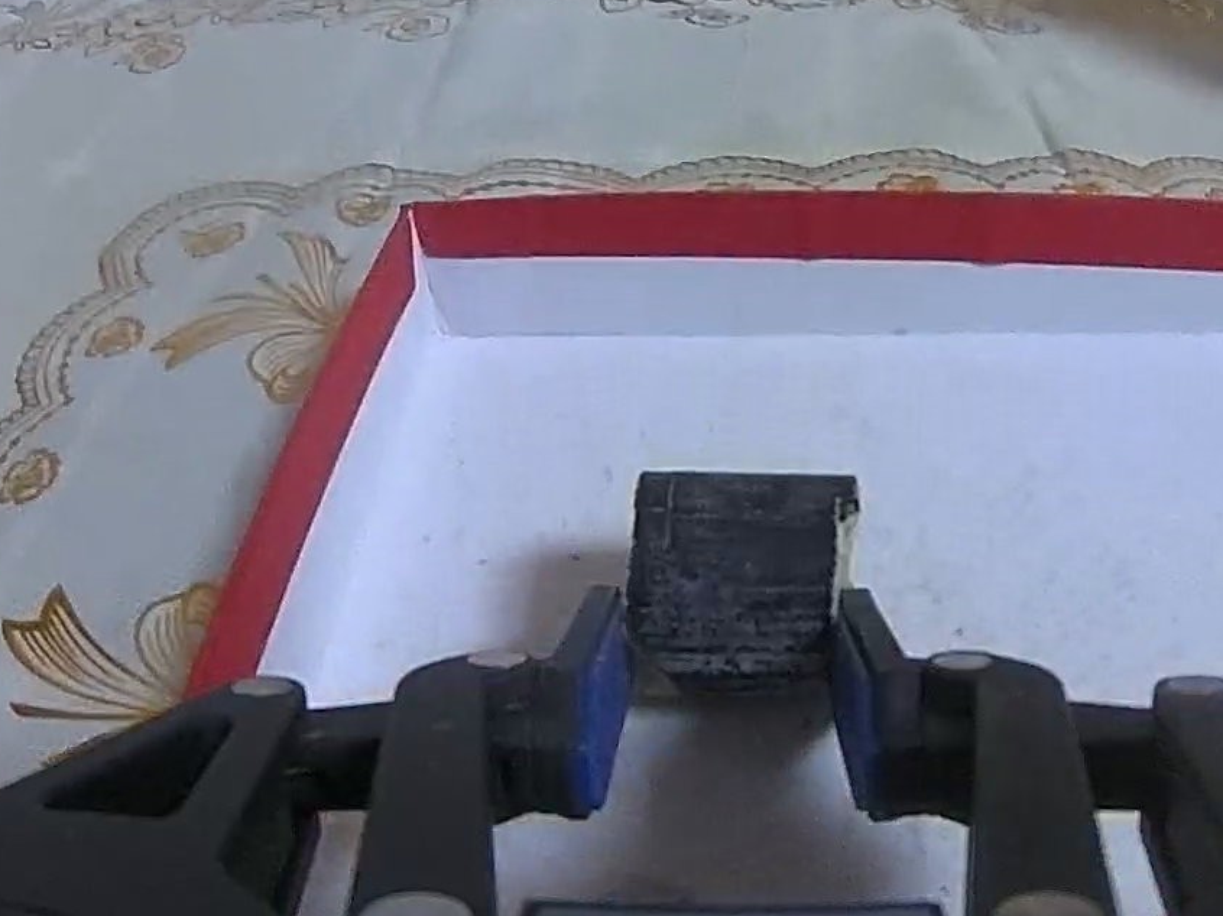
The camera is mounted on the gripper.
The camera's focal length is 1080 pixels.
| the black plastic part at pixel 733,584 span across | 2.9 centimetres. |
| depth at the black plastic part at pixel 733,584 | 14.3 centimetres. |
